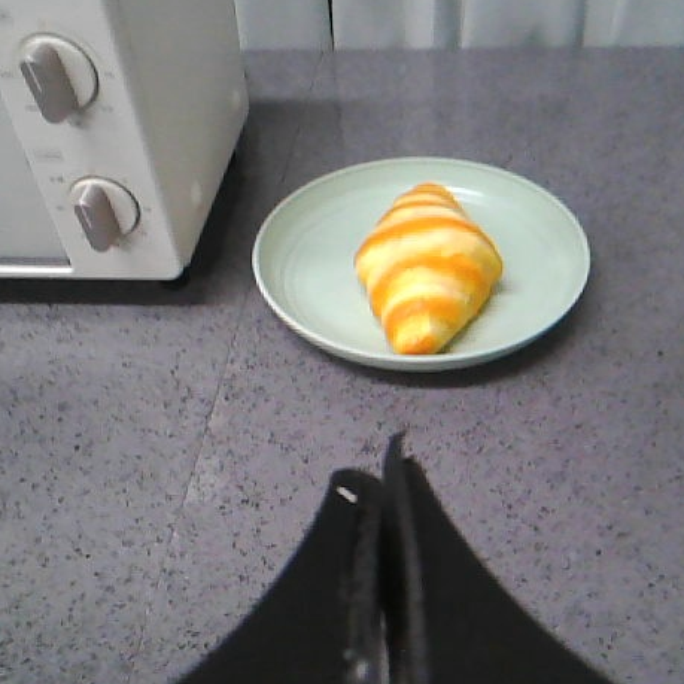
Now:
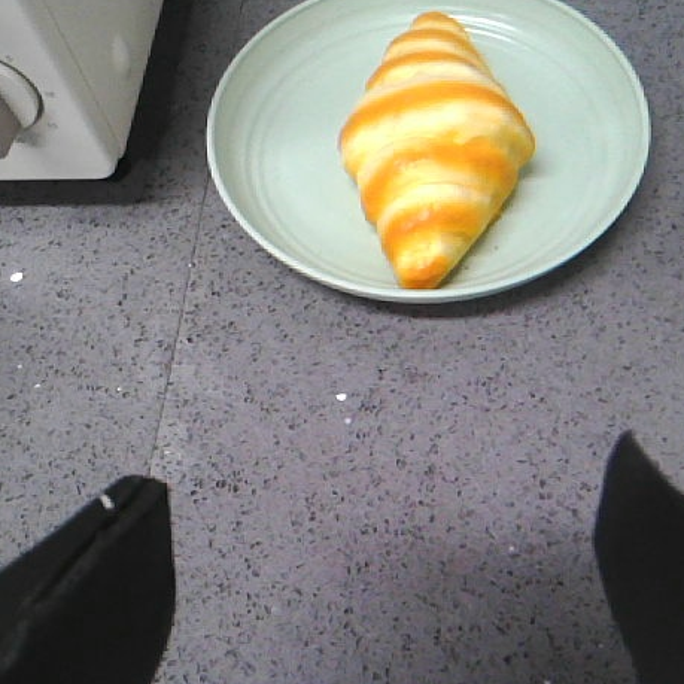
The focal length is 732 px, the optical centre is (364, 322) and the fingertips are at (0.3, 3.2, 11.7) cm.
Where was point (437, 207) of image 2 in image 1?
[427, 298]
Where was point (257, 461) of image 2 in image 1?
[276, 485]
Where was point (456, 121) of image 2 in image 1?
[443, 241]
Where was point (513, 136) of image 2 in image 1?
[485, 256]
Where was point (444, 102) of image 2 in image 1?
[434, 229]
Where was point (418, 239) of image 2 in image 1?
[412, 321]
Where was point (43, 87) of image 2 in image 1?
[144, 204]
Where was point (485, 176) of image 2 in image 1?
[464, 281]
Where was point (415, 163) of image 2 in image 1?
[411, 269]
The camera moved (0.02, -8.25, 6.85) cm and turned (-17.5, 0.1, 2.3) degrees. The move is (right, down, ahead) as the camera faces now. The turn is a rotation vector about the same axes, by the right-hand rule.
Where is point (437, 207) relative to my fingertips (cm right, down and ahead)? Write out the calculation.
In image 1: (427, 298)
Lens distortion: small
Corrected for the turn = (427, 298) rotated by (17.5, -0.1, -2.3) degrees = (424, 62)
Parallax in y = 62 - 207 = -145 px
Pixels from centre = 62 - 322 = -260 px
Depth = (focal length * move down - pixels from centre * move ahead) / parallax = (732 * (-8.25) - (-260) * 6.85) / (-145) = (-6039 - (-1781)) / (-145) = -4258 / (-145) = 29.4 cm
Right of the camera = (x - centre x) * depth / focal length = (437 - 364) * 29.4 / 732 = 2.9 cm
Down from the camera = (y - centre y) * depth / focal length = (207 - 322) * 29.4 / 732 = -4.6 cm
Offset = (right, down, depth) - fingertips = (2.9, -4.6, 29.4) - (0.3, 3.2, 11.7) = (2.6, -7.8, 17.7) cm
If I closed now, would that point be between the fingertips? no
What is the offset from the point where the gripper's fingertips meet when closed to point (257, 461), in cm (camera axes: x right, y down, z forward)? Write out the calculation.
In image 1: (276, 485)
Lens distortion: small
Corrected for the turn = (276, 485) rotated by (17.5, -0.1, -2.3) degrees = (279, 262)
Parallax in y = 262 - 461 = -199 px
Pixels from centre = 262 - 322 = -60 px
Depth = (focal length * move down - pixels from centre * move ahead) / parallax = (732 * (-8.25) - (-60) * 6.85) / (-199) = (-6039 - (-411)) / (-199) = -5628 / (-199) = 28.3 cm
Right of the camera = (x - centre x) * depth / focal length = (257 - 364) * 28.3 / 732 = -4.1 cm
Down from the camera = (y - centre y) * depth / focal length = (461 - 322) * 28.3 / 732 = 5.4 cm
Offset = (right, down, depth) - fingertips = (-4.1, 5.4, 28.3) - (0.3, 3.2, 11.7) = (-4.4, 2.2, 16.6) cm
If I closed now, would that point be between the fingertips? no
